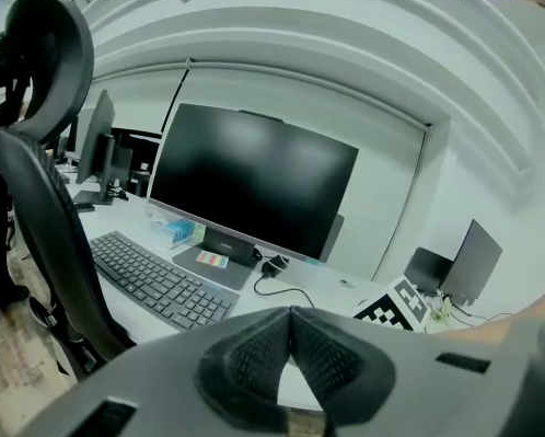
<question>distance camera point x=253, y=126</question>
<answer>40.3 cm</answer>
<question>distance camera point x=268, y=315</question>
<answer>9.3 cm</answer>
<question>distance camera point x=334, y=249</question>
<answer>97.5 cm</answer>
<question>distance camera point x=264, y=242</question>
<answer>42.3 cm</answer>
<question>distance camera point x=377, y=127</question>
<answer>83.5 cm</answer>
